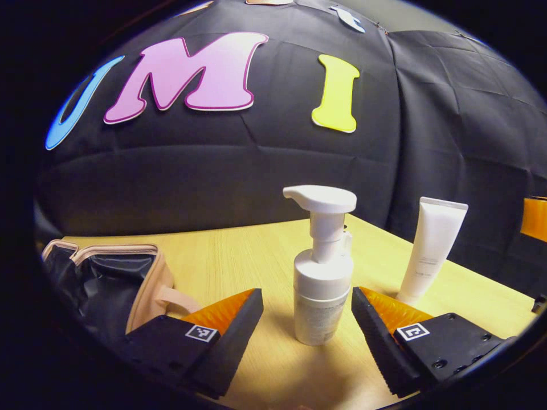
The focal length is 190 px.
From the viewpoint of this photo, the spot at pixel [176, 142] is 320 mm away.
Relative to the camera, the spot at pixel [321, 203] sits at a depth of 92 mm.
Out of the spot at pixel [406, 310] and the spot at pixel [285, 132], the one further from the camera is the spot at pixel [285, 132].
